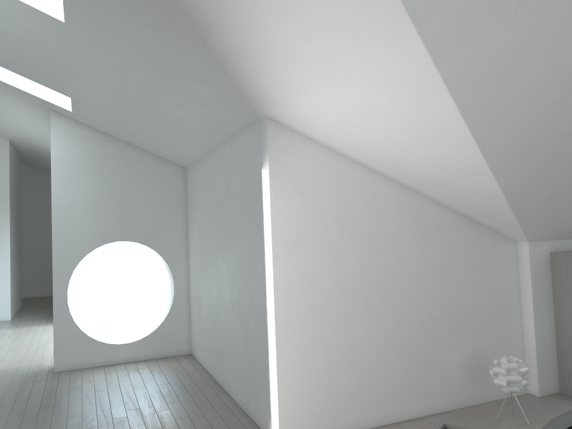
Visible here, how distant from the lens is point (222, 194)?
5277 millimetres

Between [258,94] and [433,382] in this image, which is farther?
[433,382]

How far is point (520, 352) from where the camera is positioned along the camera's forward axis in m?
4.84

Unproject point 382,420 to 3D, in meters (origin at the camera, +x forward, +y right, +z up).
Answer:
(4.21, 0.82, -1.88)

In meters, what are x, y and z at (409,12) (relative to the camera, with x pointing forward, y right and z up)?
(2.18, 0.54, 0.83)

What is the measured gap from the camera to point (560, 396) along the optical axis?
15.5 ft

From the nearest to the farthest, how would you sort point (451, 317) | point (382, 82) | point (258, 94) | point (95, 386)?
point (382, 82)
point (258, 94)
point (451, 317)
point (95, 386)

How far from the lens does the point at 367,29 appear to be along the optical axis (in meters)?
2.40

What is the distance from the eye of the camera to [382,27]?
2347 millimetres

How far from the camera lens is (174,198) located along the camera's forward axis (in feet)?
22.9

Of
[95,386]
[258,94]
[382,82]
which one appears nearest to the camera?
[382,82]

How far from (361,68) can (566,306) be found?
11.4 ft

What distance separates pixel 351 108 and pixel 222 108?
1316 mm

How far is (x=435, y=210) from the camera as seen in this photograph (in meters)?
4.57

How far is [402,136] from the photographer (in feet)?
11.4

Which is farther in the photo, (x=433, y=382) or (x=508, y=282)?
(x=508, y=282)

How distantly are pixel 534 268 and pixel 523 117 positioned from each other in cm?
232

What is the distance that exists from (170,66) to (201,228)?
2.89 m

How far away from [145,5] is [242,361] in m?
3.24

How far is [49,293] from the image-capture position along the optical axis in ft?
47.2

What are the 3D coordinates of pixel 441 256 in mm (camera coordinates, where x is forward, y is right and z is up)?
(4557, 1432, -520)

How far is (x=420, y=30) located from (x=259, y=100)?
167 centimetres

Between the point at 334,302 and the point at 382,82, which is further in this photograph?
the point at 334,302
